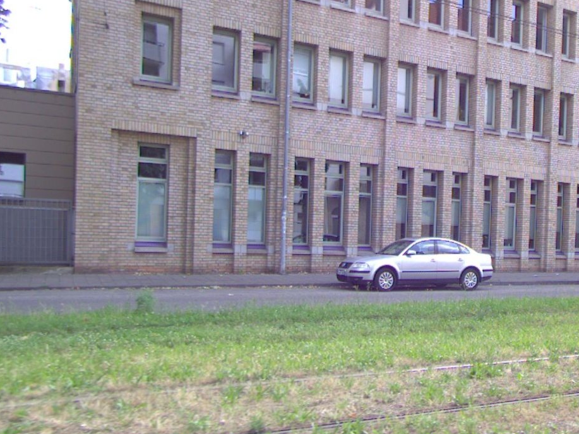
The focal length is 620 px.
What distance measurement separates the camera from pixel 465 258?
17.1 m

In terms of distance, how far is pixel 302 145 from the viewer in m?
20.3

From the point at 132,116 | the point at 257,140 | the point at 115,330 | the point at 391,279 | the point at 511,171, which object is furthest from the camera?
the point at 511,171

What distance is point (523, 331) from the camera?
28.1 feet

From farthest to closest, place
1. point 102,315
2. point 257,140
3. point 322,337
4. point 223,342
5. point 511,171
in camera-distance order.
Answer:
point 511,171 → point 257,140 → point 102,315 → point 322,337 → point 223,342

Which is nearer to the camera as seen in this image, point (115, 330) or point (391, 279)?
point (115, 330)

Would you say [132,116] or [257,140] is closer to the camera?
[132,116]

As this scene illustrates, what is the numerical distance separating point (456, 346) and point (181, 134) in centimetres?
1343

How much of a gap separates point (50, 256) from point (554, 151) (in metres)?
18.3

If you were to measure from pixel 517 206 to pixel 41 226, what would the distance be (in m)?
16.3

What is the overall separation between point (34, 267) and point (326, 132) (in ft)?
30.1

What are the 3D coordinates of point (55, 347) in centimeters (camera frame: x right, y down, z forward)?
(-246, 137, 724)

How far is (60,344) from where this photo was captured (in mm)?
7688

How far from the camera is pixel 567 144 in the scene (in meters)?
24.1

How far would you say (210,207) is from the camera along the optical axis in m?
19.7

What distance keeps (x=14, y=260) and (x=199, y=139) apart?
572 cm

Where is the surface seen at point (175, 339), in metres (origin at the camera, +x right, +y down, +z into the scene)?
(-1.30, 1.39, 7.64)

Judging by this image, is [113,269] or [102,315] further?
[113,269]

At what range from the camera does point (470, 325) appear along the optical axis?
9119 millimetres

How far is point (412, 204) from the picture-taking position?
71.3 ft

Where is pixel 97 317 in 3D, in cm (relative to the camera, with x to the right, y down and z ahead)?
(-265, 139, 943)

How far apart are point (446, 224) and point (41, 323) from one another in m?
16.0

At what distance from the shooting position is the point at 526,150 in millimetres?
23421
